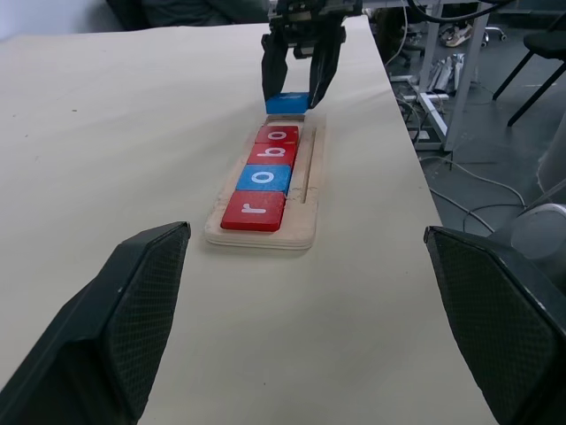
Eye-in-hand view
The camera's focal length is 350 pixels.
What's the range from the camera to the wooden tray at (305,208) (inches)?
Answer:
7.4
ok so the spot at pixel (331,56) and the spot at pixel (470,321), which one is further away from the camera in this shot
Answer:
spot at pixel (331,56)
what depth is the spot at pixel (432,109) at
Use inches.
Answer:
71.4
Pick the nearer of the spot at pixel (126,243) and the spot at pixel (468,68).
Answer:
spot at pixel (126,243)
distance from camera to the spot at pixel (433,213) (inches)?
Answer:
7.5
Would the spot at pixel (260,187) be more than 10in from the camera in this shot? Return a boolean.
Answer:
false
